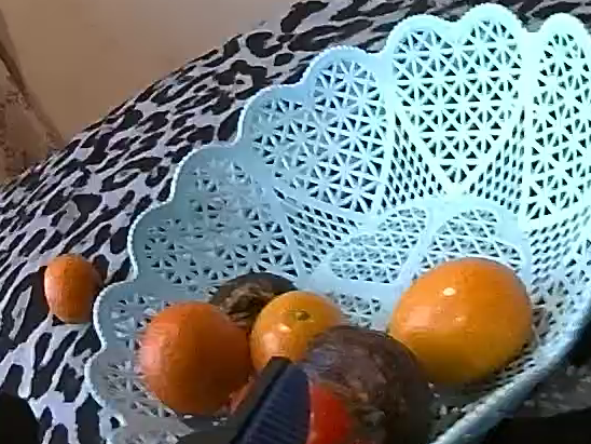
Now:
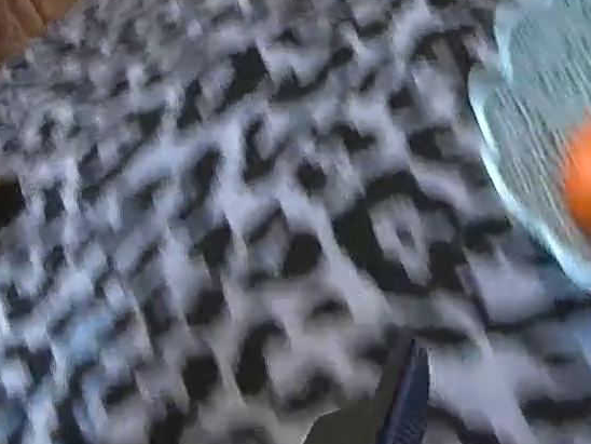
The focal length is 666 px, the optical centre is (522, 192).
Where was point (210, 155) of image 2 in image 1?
[15, 369]
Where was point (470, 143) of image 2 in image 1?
hidden
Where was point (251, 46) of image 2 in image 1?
[43, 268]
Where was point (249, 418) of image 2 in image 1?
out of view
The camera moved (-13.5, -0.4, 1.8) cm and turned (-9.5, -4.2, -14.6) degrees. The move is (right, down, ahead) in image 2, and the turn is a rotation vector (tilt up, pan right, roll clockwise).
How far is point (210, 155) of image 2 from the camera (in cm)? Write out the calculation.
Same point in image 1: (15, 369)
Lens distortion: too large to triangulate
Depth by eye ≈ 32.2 cm
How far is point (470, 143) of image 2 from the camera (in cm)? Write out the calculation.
Same point in image 1: hidden, so can't triangulate
Depth by eye ≈ 28.2 cm
